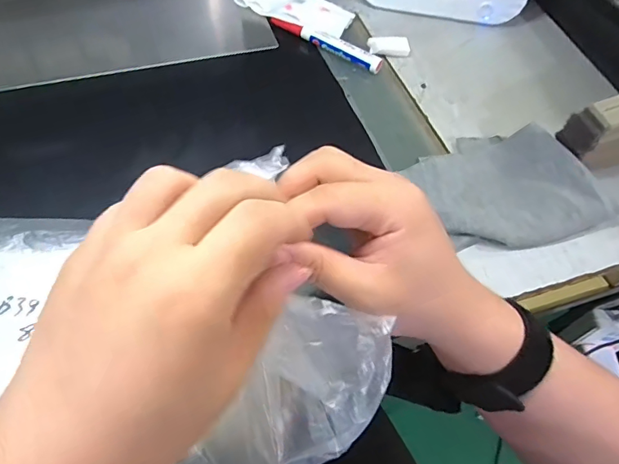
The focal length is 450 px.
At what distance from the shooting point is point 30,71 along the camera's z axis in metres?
0.60

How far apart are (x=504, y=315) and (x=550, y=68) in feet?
1.33

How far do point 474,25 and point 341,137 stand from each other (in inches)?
10.14

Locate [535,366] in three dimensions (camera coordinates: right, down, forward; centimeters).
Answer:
(12.3, 7.4, 26.3)

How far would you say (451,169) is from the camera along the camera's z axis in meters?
0.43

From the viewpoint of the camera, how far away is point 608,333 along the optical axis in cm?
77.3

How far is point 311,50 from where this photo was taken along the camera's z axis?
0.51 meters

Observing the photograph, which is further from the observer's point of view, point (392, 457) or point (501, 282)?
point (392, 457)

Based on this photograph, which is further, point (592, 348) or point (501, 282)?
point (592, 348)

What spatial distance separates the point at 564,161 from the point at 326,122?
22.1 centimetres

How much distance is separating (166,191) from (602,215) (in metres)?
0.40

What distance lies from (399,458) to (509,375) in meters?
0.36

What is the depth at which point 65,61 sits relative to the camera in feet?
1.99

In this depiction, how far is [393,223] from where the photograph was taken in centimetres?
21.8

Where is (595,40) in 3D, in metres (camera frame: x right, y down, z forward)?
(0.325, -0.222, 0.545)

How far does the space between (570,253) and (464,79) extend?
0.23 meters

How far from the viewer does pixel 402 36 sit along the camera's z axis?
1.760ft

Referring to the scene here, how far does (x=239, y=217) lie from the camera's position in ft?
0.52

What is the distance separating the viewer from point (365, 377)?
0.659 ft

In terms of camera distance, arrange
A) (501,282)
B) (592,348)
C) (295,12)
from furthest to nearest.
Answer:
(592,348) > (295,12) > (501,282)

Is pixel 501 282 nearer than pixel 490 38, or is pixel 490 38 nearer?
pixel 501 282

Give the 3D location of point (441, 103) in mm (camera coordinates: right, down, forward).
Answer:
(141, -141, 500)

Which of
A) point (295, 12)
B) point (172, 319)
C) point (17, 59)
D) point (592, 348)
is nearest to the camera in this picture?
point (172, 319)
